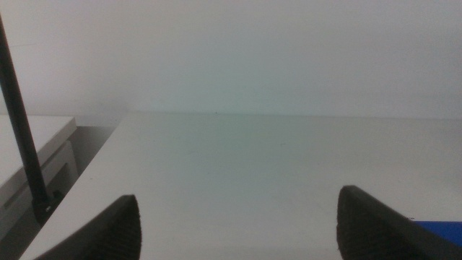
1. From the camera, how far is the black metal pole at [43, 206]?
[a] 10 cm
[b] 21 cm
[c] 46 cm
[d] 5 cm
c
